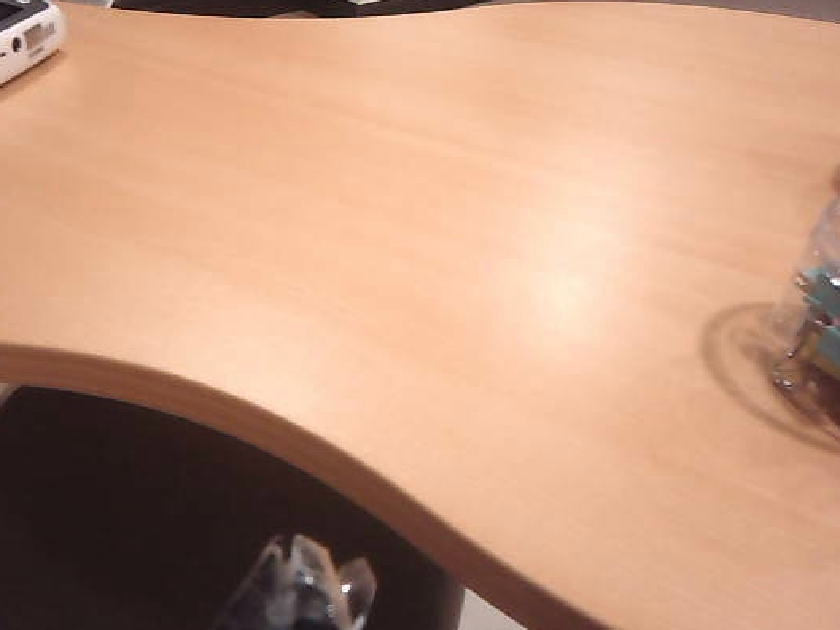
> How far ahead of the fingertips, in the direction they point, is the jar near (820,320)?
19.2 cm.
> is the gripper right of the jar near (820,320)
No.
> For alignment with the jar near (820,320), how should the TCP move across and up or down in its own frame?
Right by 20.0 cm / down by 7.8 cm.
